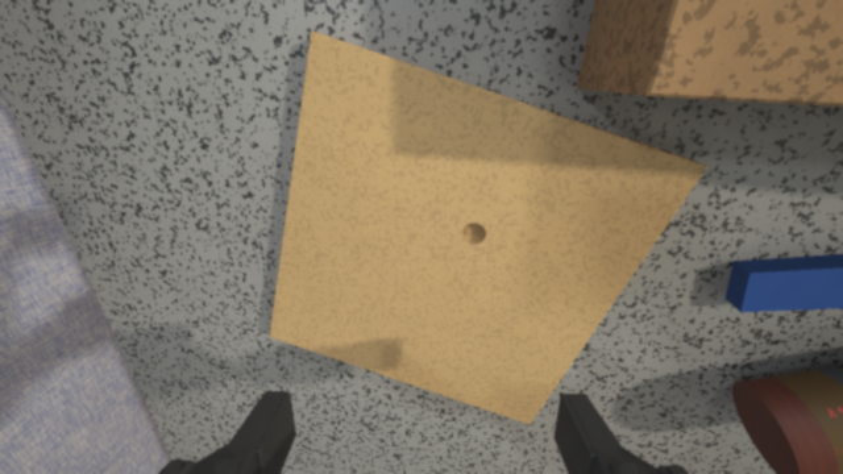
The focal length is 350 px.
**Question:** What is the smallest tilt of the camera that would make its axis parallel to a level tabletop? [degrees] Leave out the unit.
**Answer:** 64

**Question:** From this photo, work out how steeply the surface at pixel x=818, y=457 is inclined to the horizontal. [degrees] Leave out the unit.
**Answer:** 22

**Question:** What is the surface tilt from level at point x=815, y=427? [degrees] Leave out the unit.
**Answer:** 52

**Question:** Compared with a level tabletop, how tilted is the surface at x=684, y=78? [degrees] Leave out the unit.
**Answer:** 0

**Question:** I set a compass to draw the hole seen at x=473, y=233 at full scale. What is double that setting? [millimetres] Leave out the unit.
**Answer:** 12

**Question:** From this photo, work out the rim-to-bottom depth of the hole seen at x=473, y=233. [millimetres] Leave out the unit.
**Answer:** 5

